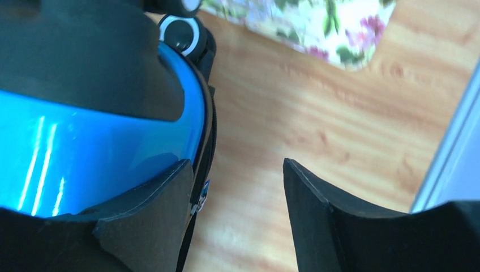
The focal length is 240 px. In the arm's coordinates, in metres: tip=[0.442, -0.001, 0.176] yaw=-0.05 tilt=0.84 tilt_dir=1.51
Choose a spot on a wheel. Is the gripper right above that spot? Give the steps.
Wheel: at (184, 35)
Spot straight below the gripper: (232, 144)
Gap right in the image: about -0.048 m
Gap up in the image: about 0.116 m
Image right, in the arm's axes = (cos(yaw), sin(yaw)) = (cos(-0.05), sin(-0.05)) = (0.999, -0.050)
Image up, in the arm's axes = (-sin(yaw), cos(yaw)) = (0.050, 0.999)
Move = gap right * image right + gap up * image up = -0.048 * (0.999, -0.050) + 0.116 * (0.050, 0.999) = (-0.042, 0.118) m
New position = tip + move = (0.442, -0.001) + (-0.042, 0.118) = (0.400, 0.117) m
Distance to move = sqrt((-0.042)^2 + 0.118^2) = 0.125 m
Lined up (within 0.02 m)? 0.125 >= 0.02, so no
